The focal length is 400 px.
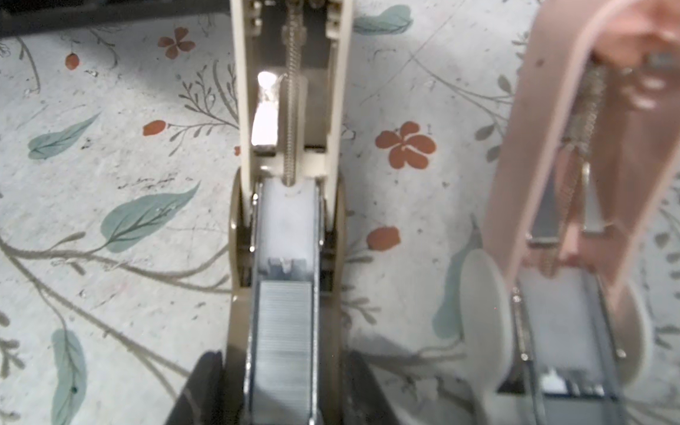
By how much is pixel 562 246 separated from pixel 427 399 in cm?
4.6

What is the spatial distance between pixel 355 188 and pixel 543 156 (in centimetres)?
5.9

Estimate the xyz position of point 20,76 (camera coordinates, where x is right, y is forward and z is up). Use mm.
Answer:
(-125, 134, 49)

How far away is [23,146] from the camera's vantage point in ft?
0.408

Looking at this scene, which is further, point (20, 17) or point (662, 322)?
point (662, 322)

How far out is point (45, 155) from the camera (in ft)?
0.406

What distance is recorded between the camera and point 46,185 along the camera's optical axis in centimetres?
12.0

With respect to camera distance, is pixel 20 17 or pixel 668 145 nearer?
pixel 20 17

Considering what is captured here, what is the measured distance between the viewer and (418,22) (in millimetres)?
144

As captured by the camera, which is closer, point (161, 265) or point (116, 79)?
point (161, 265)

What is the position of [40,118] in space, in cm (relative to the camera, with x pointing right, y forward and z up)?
(-10.9, 12.8, 3.1)

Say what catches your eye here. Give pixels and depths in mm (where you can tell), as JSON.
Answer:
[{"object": "pink stapler", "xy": [534, 112], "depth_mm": 73}, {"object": "beige stapler", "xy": [247, 7]}]

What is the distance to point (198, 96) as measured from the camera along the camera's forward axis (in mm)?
132

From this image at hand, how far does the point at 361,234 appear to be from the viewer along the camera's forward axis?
4.66 inches

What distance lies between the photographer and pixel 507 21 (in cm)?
14.5

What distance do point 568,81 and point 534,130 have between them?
0.036 ft

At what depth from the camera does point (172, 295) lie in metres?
0.111
